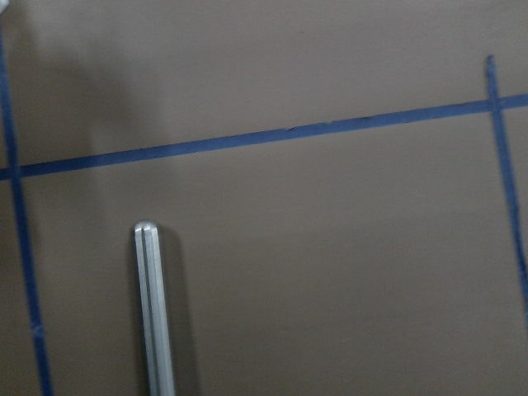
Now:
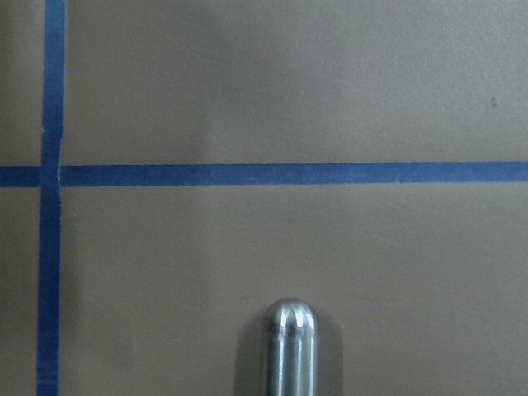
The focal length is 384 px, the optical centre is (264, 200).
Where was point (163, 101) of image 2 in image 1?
[67, 124]
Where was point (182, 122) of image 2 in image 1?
[78, 134]
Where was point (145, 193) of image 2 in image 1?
[64, 175]
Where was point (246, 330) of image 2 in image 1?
[126, 240]
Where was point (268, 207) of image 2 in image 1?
[130, 173]
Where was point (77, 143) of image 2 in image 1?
[25, 153]
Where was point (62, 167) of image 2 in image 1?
[20, 167]
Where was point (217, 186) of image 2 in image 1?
[101, 166]
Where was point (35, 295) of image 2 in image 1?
[16, 236]
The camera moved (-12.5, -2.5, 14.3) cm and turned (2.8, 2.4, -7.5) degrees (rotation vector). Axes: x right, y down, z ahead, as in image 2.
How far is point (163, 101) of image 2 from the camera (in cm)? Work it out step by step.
In image 1: (67, 124)
Lens distortion: small
Without the rotation = (67, 124) rotated by (-2.8, -2.4, 7.5) degrees = (59, 116)
Disparity in x = 59 - 163 = -104 px
Pixels from centre = 59 - 264 = -205 px
Depth = (focal length * move right - pixels from centre * move ahead) / disparity = (384 * (-12.5) - (-205) * 14.3) / (-104) = (-4800 - (-2931.5)) / (-104) = -1868.5 / (-104) = 18.0 cm
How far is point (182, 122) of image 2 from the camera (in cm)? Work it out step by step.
In image 1: (78, 134)
Lens distortion: small
Without the rotation = (78, 134) rotated by (-2.8, -2.4, 7.5) degrees = (69, 127)
Disparity in x = 69 - 182 = -113 px
Pixels from centre = 69 - 264 = -195 px
Depth = (focal length * move right - pixels from centre * move ahead) / disparity = (384 * (-12.5) - (-195) * 14.3) / (-113) = (-4800 - (-2788.5)) / (-113) = -2011.5 / (-113) = 17.8 cm
